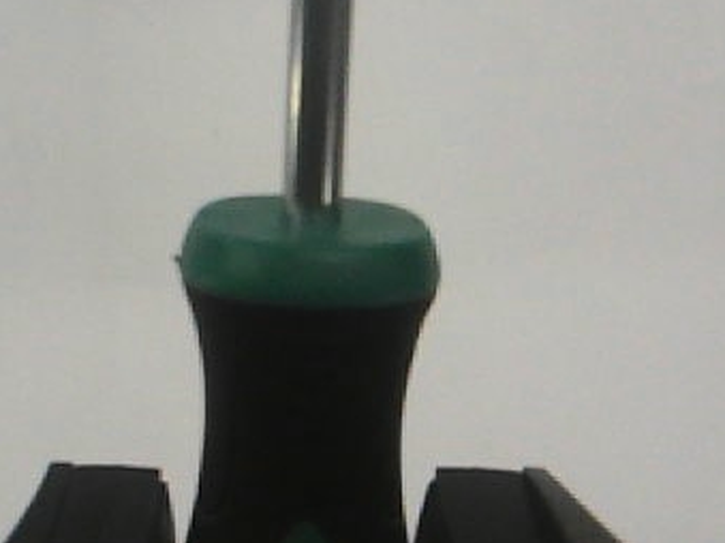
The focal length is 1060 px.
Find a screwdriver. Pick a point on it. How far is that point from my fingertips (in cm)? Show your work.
Where the fingertips would meet: at (305, 529), depth ≈ 12.0 cm
Screwdriver: at (311, 283), depth ≈ 9.3 cm
Ahead = object depth - fingertip depth = 9.3 - 12.0 = -2.7 cm
Right of the fingertips ≈ 0.0 cm
Down from the fingertips ≈ -2.8 cm
Straight-line distance = sqrt(ahead^2 + right^2 + down^2) = sqrt((-2.7)^2 + 0.0^2 + (-2.8)^2) = 3.9 cm
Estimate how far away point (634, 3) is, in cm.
23.0
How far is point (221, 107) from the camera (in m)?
0.24
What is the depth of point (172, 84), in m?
0.24
